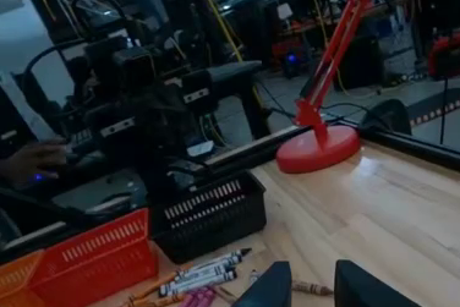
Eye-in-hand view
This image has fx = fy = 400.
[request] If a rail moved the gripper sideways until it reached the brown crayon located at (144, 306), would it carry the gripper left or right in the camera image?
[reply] left
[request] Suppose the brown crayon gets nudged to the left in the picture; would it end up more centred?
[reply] no
